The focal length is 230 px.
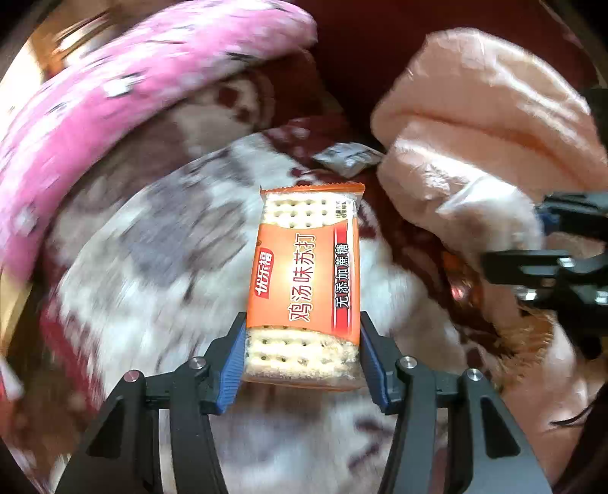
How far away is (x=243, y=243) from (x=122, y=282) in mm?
111

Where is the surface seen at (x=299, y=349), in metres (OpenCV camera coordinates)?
(-0.001, 0.040, 0.094)

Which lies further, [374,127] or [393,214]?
[374,127]

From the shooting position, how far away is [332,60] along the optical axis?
0.797 ft

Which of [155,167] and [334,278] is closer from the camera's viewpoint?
[334,278]

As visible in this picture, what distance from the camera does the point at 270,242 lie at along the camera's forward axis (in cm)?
12.1

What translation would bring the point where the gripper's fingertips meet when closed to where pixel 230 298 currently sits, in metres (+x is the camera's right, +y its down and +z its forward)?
(-0.050, -0.004, 0.025)

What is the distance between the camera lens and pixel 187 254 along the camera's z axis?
170 mm

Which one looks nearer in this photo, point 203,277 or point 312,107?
point 203,277

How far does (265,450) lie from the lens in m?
0.099

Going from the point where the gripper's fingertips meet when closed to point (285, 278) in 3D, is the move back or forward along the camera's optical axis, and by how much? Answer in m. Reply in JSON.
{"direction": "back", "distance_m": 0.020}

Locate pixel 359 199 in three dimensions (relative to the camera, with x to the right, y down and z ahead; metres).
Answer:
(0.034, -0.033, 0.133)

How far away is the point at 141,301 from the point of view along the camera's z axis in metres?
0.149

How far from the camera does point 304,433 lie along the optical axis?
0.111 meters

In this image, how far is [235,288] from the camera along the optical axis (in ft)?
0.521

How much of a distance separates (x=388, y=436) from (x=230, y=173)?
0.254m

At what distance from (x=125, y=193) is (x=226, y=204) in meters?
0.130

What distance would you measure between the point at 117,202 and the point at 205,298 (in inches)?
5.22

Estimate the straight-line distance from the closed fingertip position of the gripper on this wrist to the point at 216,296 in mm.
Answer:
66

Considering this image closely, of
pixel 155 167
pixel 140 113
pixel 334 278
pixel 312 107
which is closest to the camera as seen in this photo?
pixel 334 278

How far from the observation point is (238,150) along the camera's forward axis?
21.2 centimetres

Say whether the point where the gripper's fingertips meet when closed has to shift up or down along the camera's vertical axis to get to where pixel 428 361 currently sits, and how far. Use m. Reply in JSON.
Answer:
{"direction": "down", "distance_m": 0.040}

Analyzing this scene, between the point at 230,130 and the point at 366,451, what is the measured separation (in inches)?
12.83

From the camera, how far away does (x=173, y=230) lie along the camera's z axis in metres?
0.176

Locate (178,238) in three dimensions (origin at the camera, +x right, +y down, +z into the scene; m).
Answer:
(-0.104, -0.014, 0.176)

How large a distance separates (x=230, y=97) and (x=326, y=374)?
0.281 metres

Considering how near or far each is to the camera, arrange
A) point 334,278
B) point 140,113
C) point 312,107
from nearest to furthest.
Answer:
point 334,278
point 140,113
point 312,107
